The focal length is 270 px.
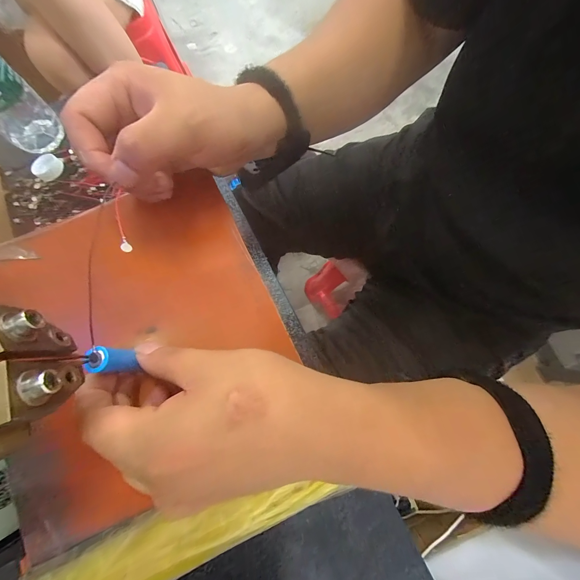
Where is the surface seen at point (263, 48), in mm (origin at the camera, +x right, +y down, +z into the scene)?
(-123, -1106, 1241)

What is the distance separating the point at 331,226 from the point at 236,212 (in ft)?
0.725

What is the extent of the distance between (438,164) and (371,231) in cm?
16.8

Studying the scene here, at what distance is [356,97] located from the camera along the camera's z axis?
25.2 centimetres

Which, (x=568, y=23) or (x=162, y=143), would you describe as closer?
(x=162, y=143)

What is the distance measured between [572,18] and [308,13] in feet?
4.987

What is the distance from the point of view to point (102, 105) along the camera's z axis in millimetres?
153

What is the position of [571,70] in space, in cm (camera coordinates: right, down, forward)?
(28.0, -21.8, 27.0)

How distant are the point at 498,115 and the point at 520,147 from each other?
0.048 metres

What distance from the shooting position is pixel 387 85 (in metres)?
0.271

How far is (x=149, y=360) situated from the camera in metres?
0.159

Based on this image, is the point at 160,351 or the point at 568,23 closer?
the point at 160,351

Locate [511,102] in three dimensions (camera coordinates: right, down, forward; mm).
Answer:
(243, -206, 297)

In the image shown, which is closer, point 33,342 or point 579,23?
point 33,342

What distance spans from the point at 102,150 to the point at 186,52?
142.1 cm

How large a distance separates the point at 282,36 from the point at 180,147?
61.22 inches

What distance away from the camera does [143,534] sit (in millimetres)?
164

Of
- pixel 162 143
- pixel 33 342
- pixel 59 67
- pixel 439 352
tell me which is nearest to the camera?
pixel 33 342

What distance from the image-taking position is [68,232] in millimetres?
211

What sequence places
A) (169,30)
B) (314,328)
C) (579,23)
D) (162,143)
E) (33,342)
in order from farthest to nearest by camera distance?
(169,30)
(314,328)
(579,23)
(162,143)
(33,342)

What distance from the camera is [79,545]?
16.4cm

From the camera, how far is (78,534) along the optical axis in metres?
0.166

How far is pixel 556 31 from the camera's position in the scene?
253 millimetres
